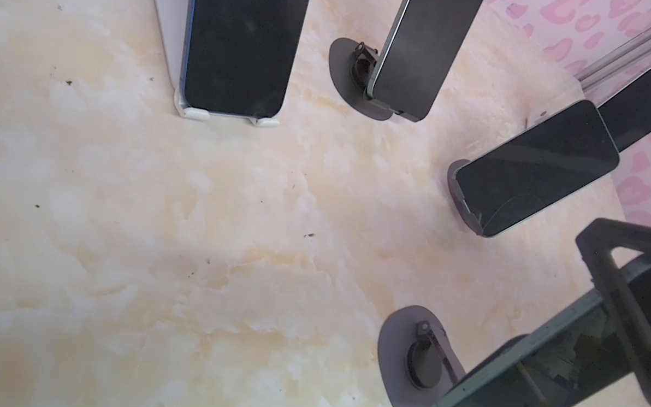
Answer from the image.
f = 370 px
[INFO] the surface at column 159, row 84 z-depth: 0.241 meters
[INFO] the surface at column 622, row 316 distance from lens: 0.150 meters
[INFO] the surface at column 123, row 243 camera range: 0.192 meters
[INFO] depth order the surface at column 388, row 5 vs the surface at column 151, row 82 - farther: The surface at column 388, row 5
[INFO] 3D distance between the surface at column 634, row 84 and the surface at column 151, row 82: 0.520 meters
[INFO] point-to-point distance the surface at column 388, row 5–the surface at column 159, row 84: 0.318 meters
